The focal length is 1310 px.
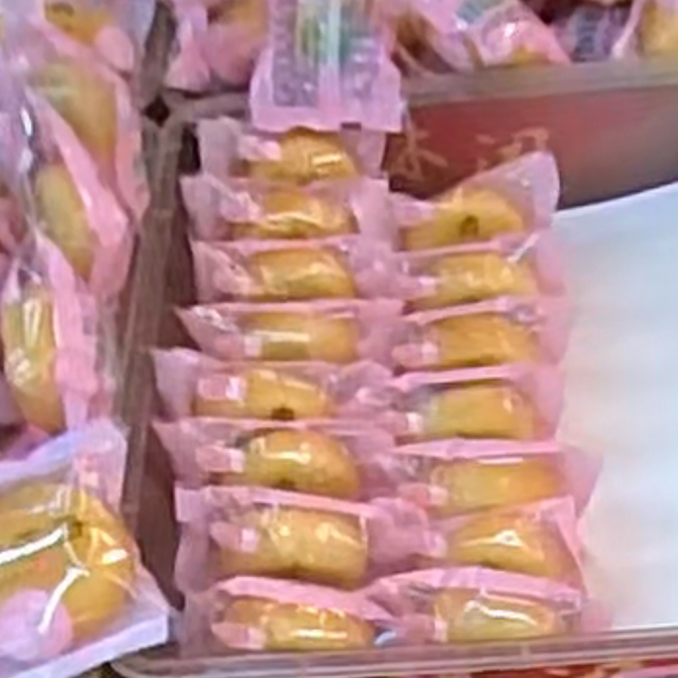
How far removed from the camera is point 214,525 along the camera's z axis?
0.48m

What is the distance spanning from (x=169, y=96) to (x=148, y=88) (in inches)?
0.47

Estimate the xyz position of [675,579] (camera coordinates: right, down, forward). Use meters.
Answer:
(0.136, 0.097, 0.514)

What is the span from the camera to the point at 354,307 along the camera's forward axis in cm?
55.5

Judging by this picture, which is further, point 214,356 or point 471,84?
point 471,84

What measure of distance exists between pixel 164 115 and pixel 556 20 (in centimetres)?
19.9

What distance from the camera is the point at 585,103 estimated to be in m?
0.65

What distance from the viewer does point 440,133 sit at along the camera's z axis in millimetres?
654

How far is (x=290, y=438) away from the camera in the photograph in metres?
0.52

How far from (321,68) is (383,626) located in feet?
0.89

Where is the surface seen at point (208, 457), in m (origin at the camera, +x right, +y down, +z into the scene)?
(-0.049, 0.045, 0.506)

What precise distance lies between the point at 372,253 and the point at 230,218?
2.73 inches

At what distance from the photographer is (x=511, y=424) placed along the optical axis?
1.698 ft

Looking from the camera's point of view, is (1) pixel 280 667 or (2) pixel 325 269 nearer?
(1) pixel 280 667

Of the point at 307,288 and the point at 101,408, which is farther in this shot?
the point at 307,288

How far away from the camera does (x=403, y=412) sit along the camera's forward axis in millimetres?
521

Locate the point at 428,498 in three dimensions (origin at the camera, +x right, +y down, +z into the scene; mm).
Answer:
(33, 60, 494)

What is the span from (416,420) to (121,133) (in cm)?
16.7

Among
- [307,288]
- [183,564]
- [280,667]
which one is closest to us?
[280,667]

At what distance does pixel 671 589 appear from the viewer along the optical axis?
20.11 inches

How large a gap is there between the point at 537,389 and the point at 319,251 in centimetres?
11.6

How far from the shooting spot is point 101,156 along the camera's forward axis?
1.830 feet

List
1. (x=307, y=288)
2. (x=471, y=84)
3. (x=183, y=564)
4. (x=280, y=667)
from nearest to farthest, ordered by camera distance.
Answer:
(x=280, y=667) < (x=183, y=564) < (x=307, y=288) < (x=471, y=84)
